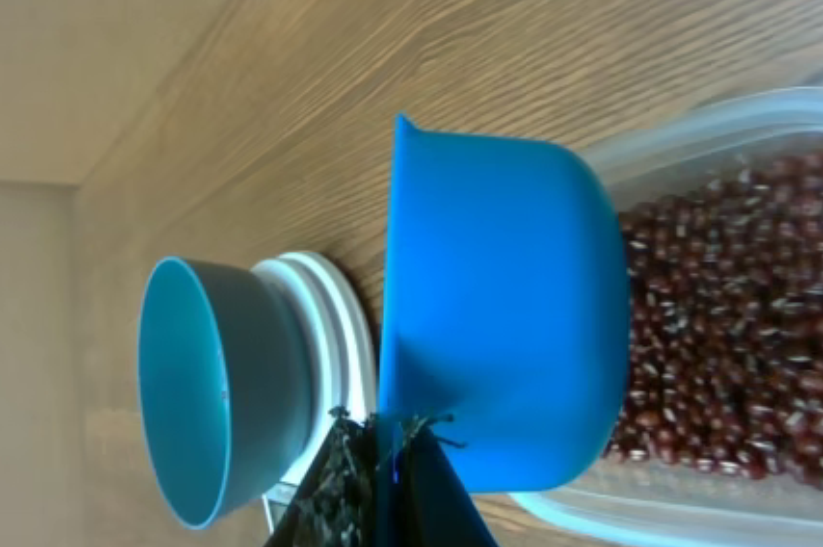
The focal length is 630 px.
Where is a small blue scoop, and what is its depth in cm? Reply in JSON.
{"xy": [465, 307], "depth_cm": 10.6}
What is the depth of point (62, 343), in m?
1.052
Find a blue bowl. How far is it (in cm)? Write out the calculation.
Position in the image: (224, 343)
Edges: (225, 266), (225, 513)
Size in pixels = 513 - 266 = 247 px
True size ≈ 13.9 cm
Distance = focal length · true size / size in pixels = 630 · 13.9 / 247 = 35.5 cm
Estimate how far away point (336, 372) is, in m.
0.373
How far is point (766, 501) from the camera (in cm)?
17.1
